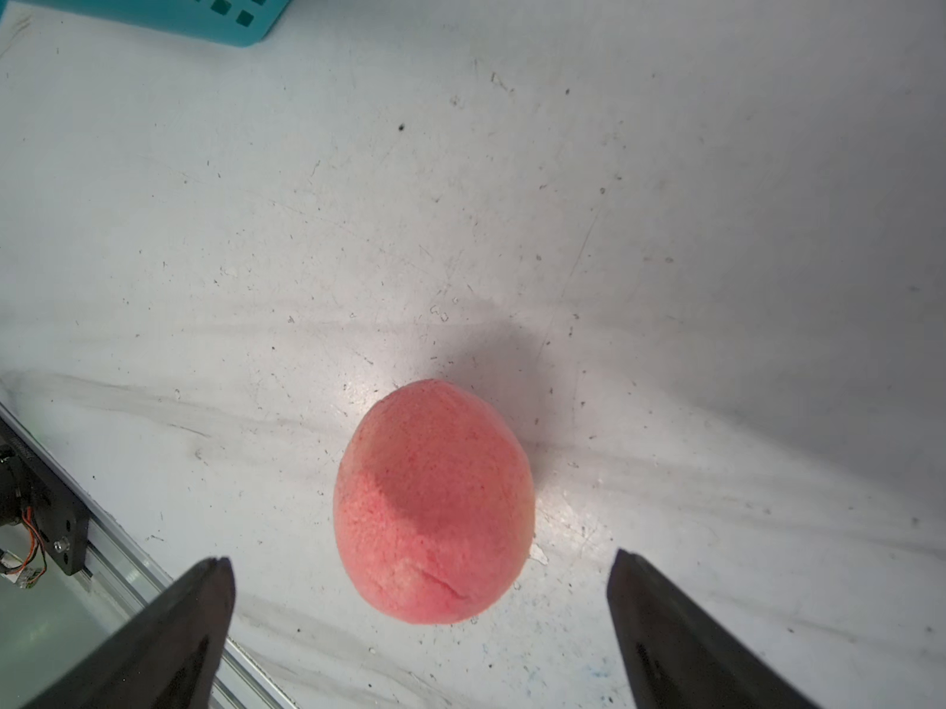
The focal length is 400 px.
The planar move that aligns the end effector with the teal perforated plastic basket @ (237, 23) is 7.8 cm to the left and 13.0 cm up.
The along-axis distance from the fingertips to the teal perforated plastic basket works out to 14.6 cm.
